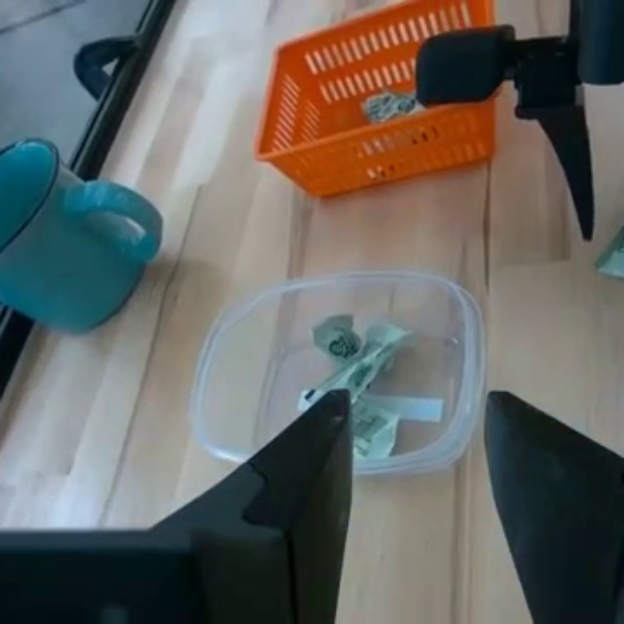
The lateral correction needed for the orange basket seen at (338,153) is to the left.
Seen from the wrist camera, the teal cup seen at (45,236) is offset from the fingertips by 21.2 cm left.
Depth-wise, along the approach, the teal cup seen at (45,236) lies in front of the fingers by 24.6 cm.
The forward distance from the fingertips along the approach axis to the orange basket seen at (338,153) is 25.2 cm.
